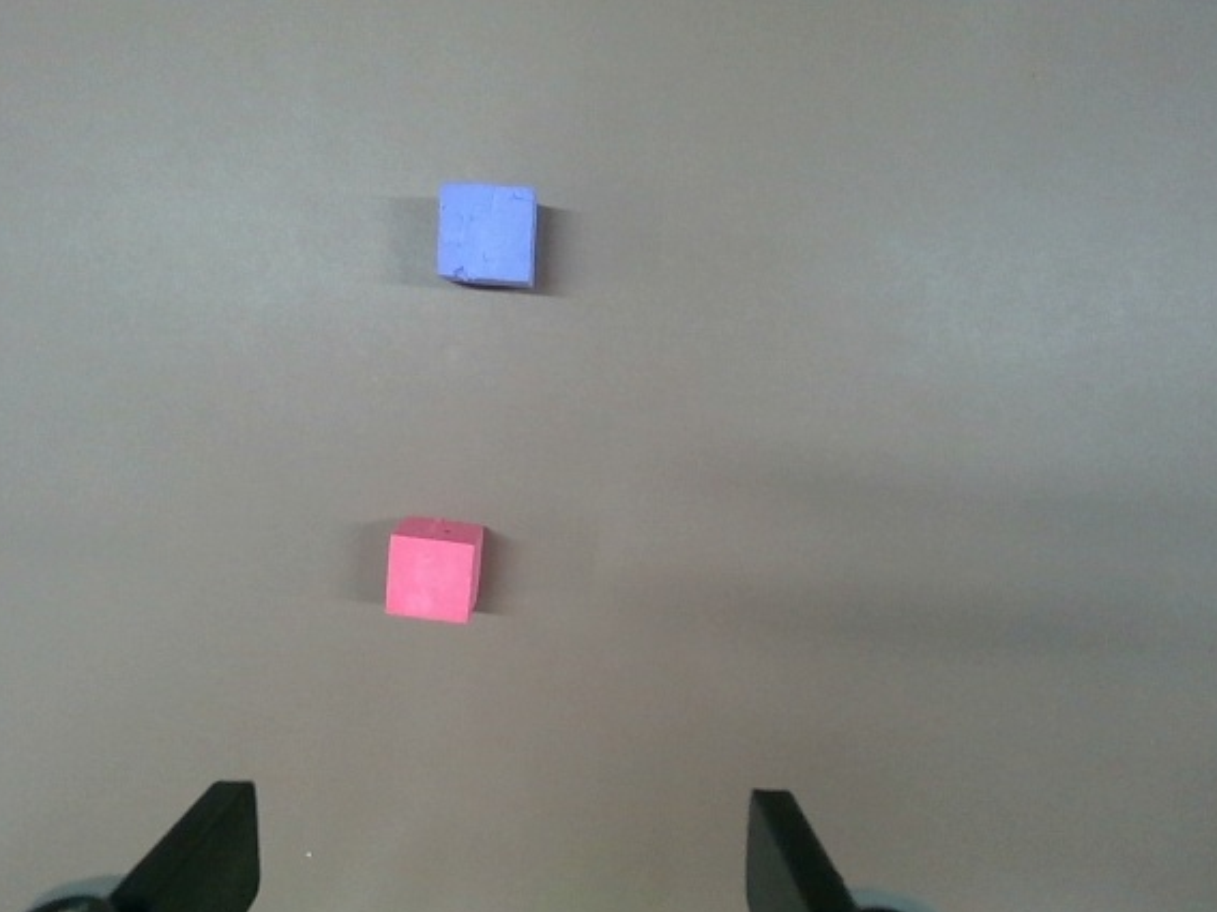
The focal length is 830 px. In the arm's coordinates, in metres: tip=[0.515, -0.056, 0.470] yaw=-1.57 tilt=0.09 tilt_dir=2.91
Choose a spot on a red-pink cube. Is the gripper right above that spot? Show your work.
Red-pink cube: at (434, 571)
Going straight down, the gripper lands at: (555, 497)
Offset right in the image: about -0.084 m
Offset up in the image: about -0.043 m
Image right, in the arm's axes = (cos(yaw), sin(yaw)) = (cos(-1.57), sin(-1.57)) = (0.001, -1.000)
Image up, in the arm's axes = (-sin(yaw), cos(yaw)) = (1.000, 0.001)
Move = offset right * image right + offset up * image up = -0.084 * (0.001, -1.000) + (-0.043) * (1.000, 0.001) = (-0.043, 0.084) m
Target = tip + move = (0.515, -0.056) + (-0.043, 0.084) = (0.472, 0.028) m
Distance to move = sqrt((-0.043)^2 + 0.084^2) = 0.094 m
Lined up (within 0.02 m)? 0.094 >= 0.02, so no
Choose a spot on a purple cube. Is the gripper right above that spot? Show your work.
Purple cube: at (488, 234)
Going straight down, the gripper lands at: (555, 497)
Offset right in the image: about -0.038 m
Offset up in the image: about 0.181 m
Image right, in the arm's axes = (cos(yaw), sin(yaw)) = (cos(-1.57), sin(-1.57)) = (0.001, -1.000)
Image up, in the arm's axes = (-sin(yaw), cos(yaw)) = (1.000, 0.001)
Move = offset right * image right + offset up * image up = -0.038 * (0.001, -1.000) + 0.181 * (1.000, 0.001) = (0.181, 0.038) m
Target = tip + move = (0.515, -0.056) + (0.181, 0.038) = (0.696, -0.018) m
Distance to move = sqrt(0.181^2 + 0.038^2) = 0.185 m
Lined up (within 0.02 m)? 0.185 >= 0.02, so no
